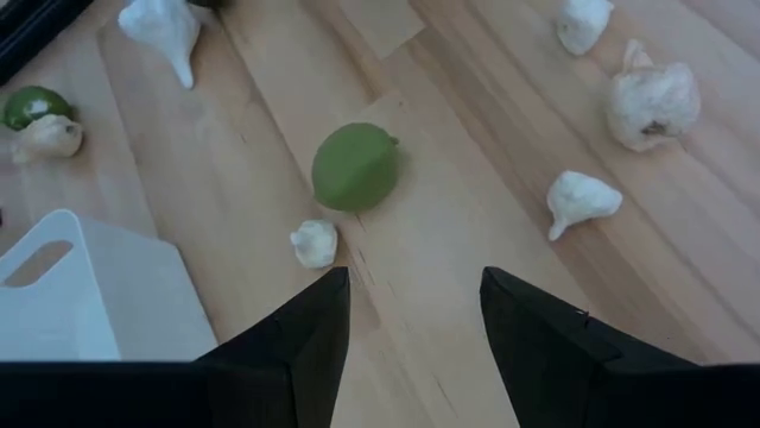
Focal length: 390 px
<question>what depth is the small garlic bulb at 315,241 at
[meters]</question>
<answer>About 0.247 meters.</answer>
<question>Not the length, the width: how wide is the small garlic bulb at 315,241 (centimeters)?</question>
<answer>roughly 2.9 centimeters</answer>
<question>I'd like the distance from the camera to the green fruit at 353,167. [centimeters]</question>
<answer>I'd estimate 23.1 centimeters.</answer>
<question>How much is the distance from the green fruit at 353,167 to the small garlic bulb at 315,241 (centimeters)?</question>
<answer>Approximately 5.5 centimeters.</answer>
